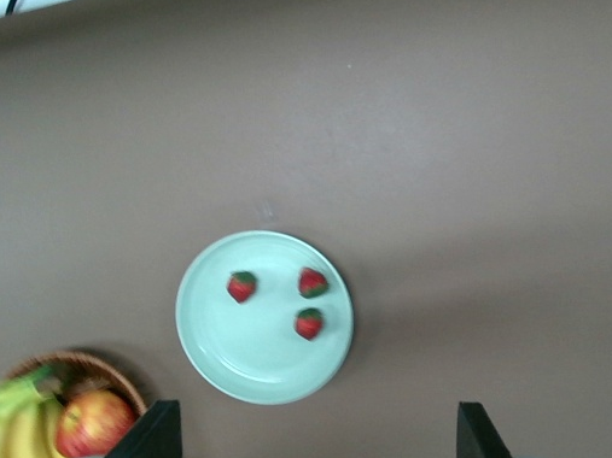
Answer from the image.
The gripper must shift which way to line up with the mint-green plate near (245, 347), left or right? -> left
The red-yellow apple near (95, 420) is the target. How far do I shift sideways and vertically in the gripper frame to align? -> 26.4 centimetres left, 16.6 centimetres down.
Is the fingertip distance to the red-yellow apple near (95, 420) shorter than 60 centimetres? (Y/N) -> Y.
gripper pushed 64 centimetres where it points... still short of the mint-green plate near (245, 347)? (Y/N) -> N.
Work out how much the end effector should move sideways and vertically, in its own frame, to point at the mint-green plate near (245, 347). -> 11.3 centimetres left, 10.3 centimetres down.
